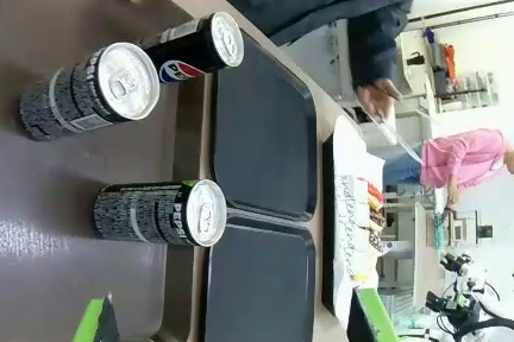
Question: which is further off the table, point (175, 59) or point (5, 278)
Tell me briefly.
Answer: Point (175, 59) is higher.

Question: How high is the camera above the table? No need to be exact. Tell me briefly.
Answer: It's 32 cm up.

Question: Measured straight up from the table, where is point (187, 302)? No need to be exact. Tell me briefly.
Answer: Its height is 2 cm.

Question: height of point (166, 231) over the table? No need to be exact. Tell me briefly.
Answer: It's 10 cm up.

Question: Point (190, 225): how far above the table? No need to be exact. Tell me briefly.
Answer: It's 12 cm up.

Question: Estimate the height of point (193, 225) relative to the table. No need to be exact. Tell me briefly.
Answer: Its height is 12 cm.

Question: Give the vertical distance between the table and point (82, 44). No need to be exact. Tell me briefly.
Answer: Its height is 0 cm.

